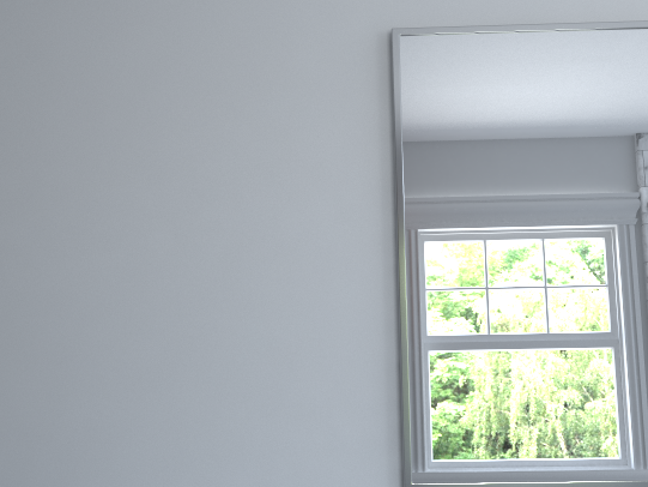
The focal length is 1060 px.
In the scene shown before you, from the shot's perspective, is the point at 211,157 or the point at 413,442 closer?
the point at 413,442

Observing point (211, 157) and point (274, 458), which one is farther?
point (211, 157)

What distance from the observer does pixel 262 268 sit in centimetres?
223

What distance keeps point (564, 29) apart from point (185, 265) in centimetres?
95

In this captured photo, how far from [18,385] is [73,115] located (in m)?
0.59

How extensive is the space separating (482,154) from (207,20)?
2.21 ft

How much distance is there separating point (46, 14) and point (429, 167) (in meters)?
0.92

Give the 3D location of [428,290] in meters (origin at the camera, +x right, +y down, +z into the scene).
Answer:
(0.21, 0.10, 2.18)

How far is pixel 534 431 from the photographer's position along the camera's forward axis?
2.11 meters

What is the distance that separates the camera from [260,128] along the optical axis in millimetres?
2295

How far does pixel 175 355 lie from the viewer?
86.6 inches

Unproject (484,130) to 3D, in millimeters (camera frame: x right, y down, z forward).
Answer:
(339, -239, 2245)

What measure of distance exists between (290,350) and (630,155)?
82cm

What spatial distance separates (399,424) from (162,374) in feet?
1.63

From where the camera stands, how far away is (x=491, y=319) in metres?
2.16

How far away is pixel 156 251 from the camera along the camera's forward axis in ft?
7.38

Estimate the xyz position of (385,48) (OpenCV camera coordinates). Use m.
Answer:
(0.13, -0.42, 2.32)

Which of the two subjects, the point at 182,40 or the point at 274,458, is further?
the point at 182,40

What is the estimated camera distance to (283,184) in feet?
7.43

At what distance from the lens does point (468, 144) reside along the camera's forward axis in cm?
224

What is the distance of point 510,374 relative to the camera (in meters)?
2.14
